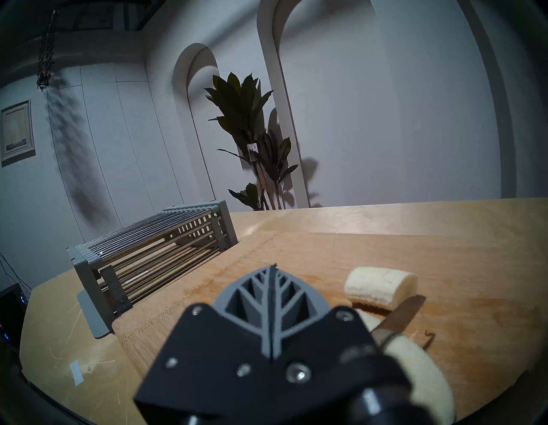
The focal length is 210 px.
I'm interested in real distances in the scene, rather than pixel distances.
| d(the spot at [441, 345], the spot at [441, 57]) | 1.364 metres |
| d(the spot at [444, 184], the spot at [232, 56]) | 1.755 metres |
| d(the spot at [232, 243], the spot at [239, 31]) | 1.812 metres |
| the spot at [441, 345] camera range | 0.097 metres |
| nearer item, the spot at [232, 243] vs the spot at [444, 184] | the spot at [232, 243] |
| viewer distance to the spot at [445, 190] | 1.047 metres |
